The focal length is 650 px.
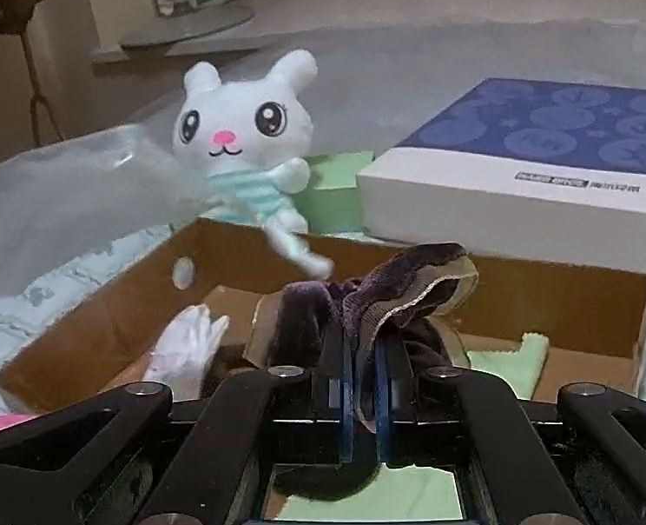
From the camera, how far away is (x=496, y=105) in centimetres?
62.1

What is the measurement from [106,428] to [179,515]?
0.98 inches

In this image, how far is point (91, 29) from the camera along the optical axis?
66.54 inches

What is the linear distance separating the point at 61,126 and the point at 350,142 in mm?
1245

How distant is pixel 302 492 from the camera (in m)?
0.331

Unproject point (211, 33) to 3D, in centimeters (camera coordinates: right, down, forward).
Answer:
(-29.1, -57.6, 156.7)

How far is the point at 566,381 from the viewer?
14.40 inches

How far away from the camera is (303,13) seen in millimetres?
1642

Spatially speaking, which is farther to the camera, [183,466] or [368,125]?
[368,125]

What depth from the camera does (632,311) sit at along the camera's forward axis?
350 mm

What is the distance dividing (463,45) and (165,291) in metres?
0.759

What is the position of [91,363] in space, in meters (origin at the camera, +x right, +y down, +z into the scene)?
(-0.159, 0.072, 0.425)

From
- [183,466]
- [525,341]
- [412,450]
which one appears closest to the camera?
[183,466]

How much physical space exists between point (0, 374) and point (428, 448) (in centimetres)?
34.4

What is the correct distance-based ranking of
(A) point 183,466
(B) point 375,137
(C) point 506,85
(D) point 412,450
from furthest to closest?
(B) point 375,137
(C) point 506,85
(D) point 412,450
(A) point 183,466

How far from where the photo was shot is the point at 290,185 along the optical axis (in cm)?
52.8

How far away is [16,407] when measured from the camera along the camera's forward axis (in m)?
0.357

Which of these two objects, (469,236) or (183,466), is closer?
(183,466)

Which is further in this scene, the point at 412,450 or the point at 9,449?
the point at 412,450

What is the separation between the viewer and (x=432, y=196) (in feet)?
1.640

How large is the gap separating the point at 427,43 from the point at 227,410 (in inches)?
42.87

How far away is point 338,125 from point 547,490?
2.477ft

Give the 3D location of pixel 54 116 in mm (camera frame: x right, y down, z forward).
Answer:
(-748, -383, 1654)
